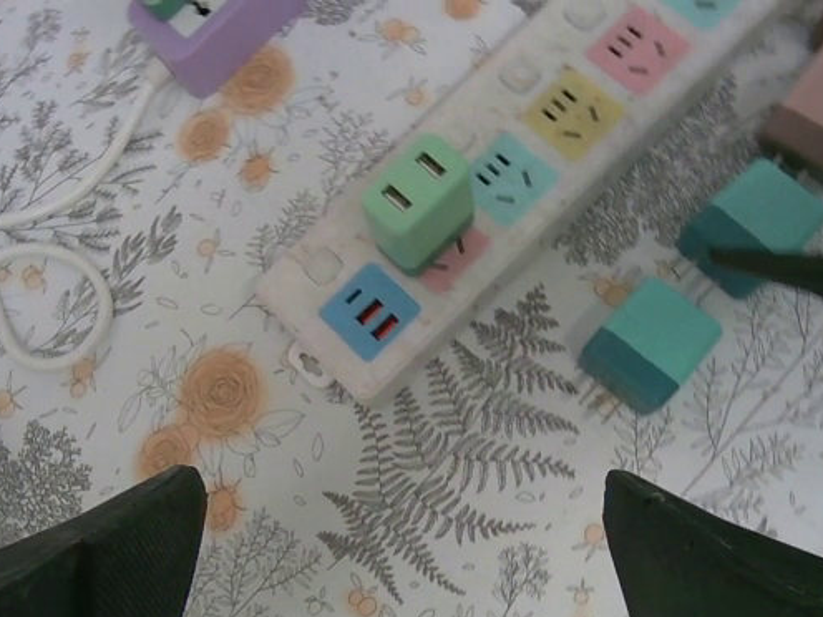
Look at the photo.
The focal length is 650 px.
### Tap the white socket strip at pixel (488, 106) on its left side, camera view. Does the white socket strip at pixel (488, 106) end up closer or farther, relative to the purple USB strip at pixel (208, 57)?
farther

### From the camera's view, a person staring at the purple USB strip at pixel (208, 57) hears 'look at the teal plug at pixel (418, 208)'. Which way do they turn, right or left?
right

